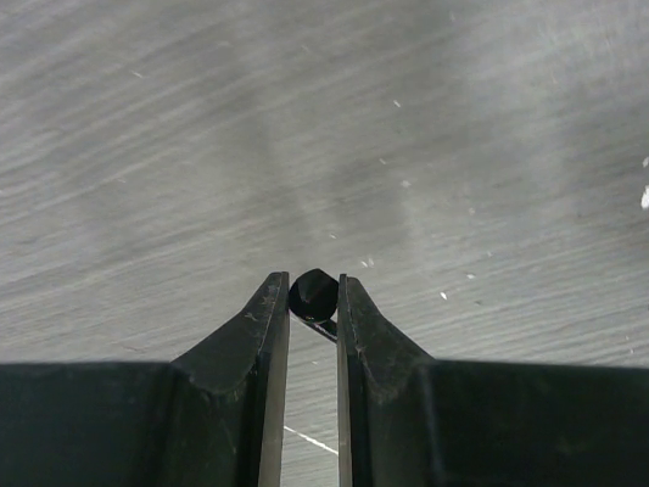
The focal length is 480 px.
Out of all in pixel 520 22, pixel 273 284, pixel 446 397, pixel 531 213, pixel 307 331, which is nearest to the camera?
pixel 446 397

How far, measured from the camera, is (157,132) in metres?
0.18

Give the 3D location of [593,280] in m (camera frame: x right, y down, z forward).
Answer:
(0.104, 0.014, 0.186)

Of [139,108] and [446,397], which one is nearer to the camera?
[446,397]

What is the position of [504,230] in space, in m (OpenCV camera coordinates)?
(0.068, -0.005, 0.182)

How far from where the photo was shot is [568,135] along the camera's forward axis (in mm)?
167

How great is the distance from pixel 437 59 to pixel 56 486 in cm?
16.4

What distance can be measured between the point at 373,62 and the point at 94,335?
6.80 inches

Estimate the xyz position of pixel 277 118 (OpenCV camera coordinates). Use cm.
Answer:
(-1.8, -4.6, 17.5)

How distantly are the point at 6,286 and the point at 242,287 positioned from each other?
0.370ft

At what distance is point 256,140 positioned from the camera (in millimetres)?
179

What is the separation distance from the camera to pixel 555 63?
0.522 feet

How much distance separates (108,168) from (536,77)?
16.4cm

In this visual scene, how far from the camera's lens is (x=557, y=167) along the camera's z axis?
0.563 ft

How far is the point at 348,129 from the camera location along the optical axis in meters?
0.17

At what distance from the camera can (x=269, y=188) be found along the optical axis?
7.30 inches

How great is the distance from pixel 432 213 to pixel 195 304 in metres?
0.11

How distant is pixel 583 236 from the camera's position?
180 mm

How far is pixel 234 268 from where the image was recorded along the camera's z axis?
20.0cm

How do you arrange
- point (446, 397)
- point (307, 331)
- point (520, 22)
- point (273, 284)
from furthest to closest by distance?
point (307, 331)
point (520, 22)
point (273, 284)
point (446, 397)

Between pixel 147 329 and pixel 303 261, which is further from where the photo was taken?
pixel 147 329

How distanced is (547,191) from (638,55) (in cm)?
5.2

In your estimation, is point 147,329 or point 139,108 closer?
point 139,108
